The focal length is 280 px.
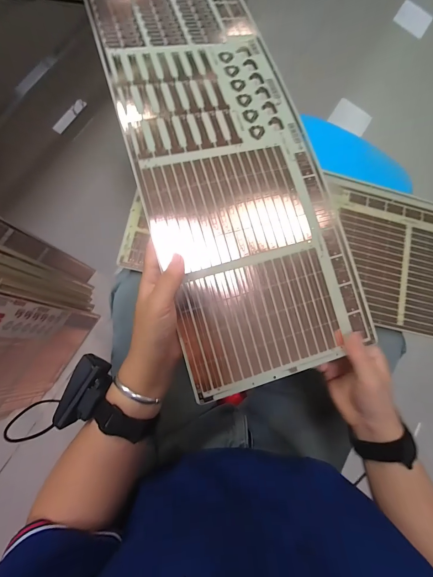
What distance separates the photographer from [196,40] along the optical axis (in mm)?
333

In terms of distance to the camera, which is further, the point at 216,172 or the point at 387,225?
the point at 387,225

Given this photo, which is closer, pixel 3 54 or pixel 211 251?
pixel 211 251

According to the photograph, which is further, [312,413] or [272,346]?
[312,413]

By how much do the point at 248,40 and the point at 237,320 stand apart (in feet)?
1.21

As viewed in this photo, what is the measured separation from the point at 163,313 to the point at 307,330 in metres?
0.16

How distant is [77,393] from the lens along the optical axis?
11.23 inches

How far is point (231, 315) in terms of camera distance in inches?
11.70

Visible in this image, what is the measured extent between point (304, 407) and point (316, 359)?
0.734 ft

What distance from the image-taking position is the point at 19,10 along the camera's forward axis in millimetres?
814

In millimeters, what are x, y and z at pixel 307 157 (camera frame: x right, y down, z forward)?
(109, -159, 326)

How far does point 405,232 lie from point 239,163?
1.050ft

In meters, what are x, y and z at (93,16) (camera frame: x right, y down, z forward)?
(-0.149, -0.330, 0.313)

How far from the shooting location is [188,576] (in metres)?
0.18

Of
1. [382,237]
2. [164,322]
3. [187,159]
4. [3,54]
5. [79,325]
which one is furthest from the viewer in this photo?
[3,54]

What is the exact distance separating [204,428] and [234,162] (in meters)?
0.36

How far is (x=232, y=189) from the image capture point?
0.989ft

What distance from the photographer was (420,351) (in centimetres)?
139.5

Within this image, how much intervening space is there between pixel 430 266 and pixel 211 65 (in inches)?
17.55

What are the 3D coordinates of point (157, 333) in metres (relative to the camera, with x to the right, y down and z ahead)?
(-0.057, 0.042, 0.268)

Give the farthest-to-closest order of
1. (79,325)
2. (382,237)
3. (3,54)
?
(3,54), (79,325), (382,237)

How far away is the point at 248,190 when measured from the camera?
30.6 cm

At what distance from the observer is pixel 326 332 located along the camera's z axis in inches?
12.25
